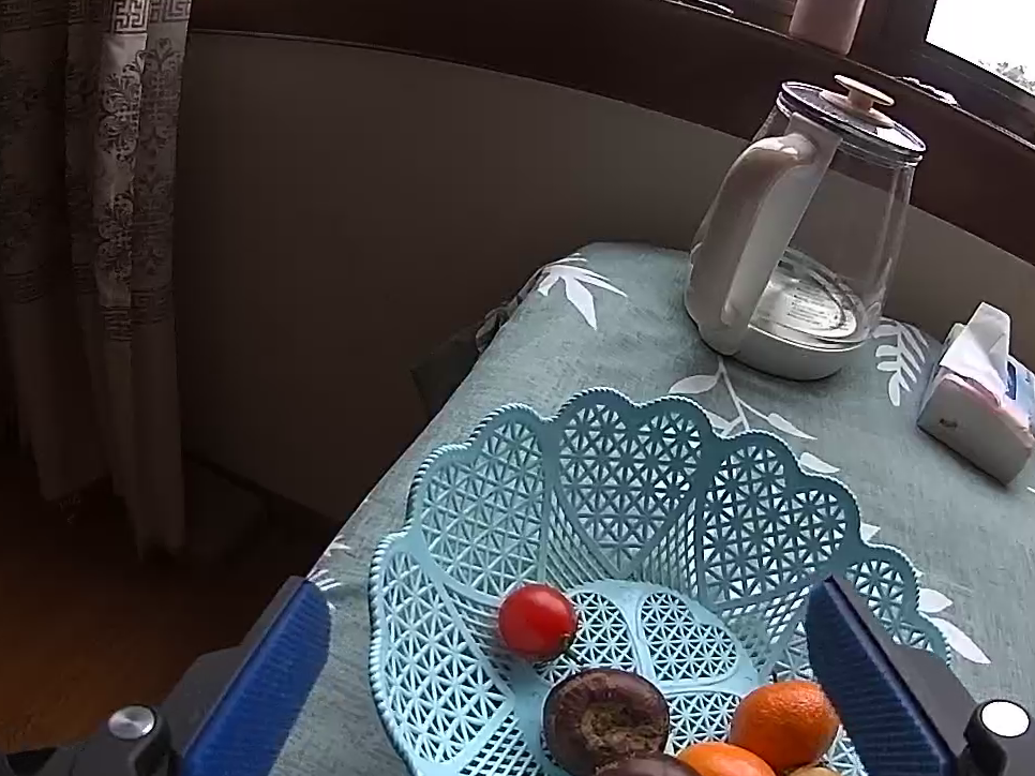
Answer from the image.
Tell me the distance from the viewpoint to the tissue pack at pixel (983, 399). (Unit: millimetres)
Relative to the camera, the tissue pack at pixel (983, 399) sits at a depth of 406 millimetres.
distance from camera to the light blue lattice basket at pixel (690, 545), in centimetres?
The range from the camera to the light blue lattice basket at pixel (690, 545) is 28.2 centimetres.
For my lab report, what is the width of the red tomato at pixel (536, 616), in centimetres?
In reality, the red tomato at pixel (536, 616) is 2.7 centimetres wide.
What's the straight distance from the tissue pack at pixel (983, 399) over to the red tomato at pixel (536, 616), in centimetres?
The direct distance between the tissue pack at pixel (983, 399) and the red tomato at pixel (536, 616) works out to 37.2 centimetres.
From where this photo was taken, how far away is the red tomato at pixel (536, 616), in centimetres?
Seen from the camera, the red tomato at pixel (536, 616) lies at a depth of 22.0 centimetres.
